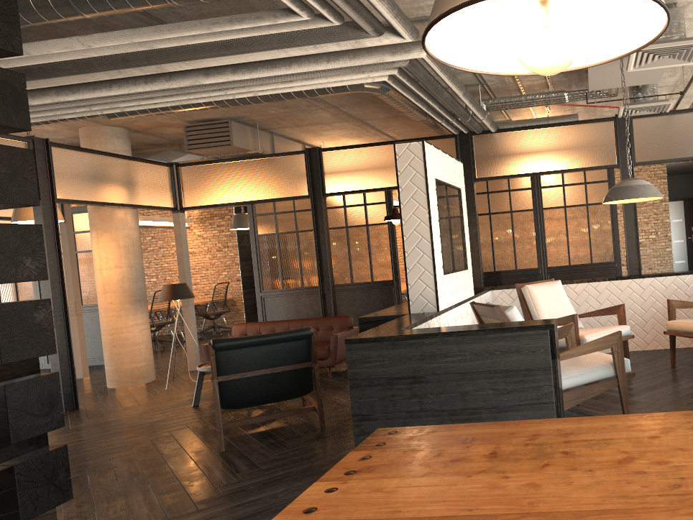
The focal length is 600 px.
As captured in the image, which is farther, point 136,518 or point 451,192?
point 451,192

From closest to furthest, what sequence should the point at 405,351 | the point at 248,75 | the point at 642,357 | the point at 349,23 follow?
the point at 405,351 < the point at 349,23 < the point at 248,75 < the point at 642,357

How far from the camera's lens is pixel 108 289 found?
8252mm

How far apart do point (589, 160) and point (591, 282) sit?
163cm

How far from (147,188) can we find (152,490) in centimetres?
511

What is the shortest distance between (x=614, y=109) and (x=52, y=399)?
7214 millimetres

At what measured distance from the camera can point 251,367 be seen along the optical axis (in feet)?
15.7

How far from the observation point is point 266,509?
3390mm

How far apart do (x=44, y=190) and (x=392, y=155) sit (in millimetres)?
3539

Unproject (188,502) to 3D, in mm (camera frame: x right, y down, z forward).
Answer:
(-826, 1348, 3730)

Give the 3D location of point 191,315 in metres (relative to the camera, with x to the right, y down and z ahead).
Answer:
(-1.94, 0.74, 8.91)

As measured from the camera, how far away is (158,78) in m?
5.18

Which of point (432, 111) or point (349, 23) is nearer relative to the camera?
point (349, 23)

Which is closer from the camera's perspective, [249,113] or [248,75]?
[248,75]

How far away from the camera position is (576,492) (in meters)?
1.03

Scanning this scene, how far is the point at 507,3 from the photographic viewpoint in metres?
0.97

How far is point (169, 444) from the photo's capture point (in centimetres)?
510

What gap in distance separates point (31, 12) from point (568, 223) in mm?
6134

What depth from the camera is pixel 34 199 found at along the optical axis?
12.2 feet

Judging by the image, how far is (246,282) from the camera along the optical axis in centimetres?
1432

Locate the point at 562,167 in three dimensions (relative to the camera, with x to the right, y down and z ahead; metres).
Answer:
(2.55, -1.15, 6.93)

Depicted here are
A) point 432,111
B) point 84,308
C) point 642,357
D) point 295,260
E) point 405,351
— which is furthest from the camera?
point 84,308

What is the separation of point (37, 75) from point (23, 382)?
2.39 m
